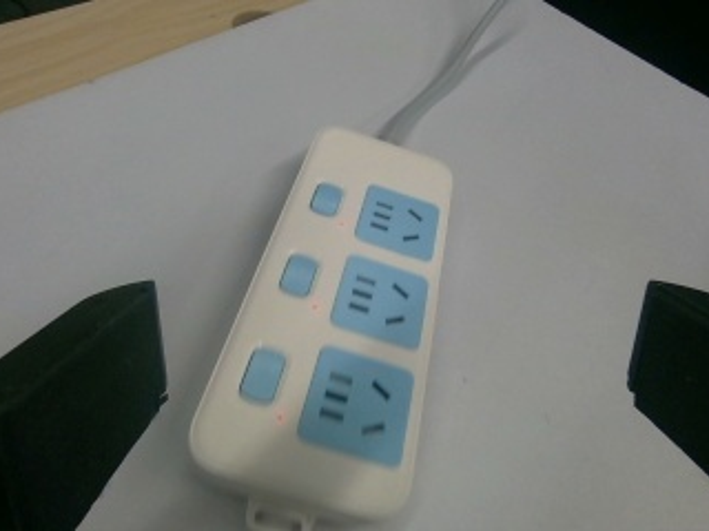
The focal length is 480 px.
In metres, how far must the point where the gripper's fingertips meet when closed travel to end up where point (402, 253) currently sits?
0.09

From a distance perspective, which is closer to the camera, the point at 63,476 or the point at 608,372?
the point at 63,476

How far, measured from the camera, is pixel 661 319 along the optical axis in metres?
0.08

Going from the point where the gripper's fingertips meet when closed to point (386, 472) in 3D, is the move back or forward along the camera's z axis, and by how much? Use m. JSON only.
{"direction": "forward", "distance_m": 0.035}

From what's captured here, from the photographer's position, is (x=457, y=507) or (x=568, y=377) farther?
(x=568, y=377)

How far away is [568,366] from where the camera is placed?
225 millimetres

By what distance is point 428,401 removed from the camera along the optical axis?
0.649ft

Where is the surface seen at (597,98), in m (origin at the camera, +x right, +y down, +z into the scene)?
(0.187, -0.129, 0.369)

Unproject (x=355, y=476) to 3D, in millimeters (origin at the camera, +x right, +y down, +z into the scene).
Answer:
(0, 64, 146)

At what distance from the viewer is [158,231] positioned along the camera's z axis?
0.21 m

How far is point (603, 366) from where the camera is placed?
230 millimetres

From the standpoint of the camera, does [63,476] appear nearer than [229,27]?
Yes

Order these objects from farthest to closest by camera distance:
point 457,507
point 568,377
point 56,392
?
point 568,377 → point 457,507 → point 56,392

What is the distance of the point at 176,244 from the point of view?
21.0 cm

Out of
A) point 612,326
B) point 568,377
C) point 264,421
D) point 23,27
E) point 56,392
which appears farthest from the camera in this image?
point 23,27

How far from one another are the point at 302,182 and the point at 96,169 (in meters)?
0.10

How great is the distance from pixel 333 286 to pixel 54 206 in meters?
0.13

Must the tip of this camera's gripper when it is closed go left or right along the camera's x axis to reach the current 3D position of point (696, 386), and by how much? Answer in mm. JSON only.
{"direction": "right", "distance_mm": 44}

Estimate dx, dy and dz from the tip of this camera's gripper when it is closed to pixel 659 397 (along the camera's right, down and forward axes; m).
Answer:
(0.043, 0.015, -0.032)

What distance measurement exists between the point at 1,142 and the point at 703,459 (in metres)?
0.27

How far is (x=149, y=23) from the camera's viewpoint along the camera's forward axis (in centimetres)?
32.4

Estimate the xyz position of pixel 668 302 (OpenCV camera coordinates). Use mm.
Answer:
(52, 6, 80)

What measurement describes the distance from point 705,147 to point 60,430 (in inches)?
17.65

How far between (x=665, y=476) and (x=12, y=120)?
0.34 meters

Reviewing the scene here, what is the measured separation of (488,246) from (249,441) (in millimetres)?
163

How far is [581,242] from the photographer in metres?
0.28

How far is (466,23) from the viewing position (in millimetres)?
385
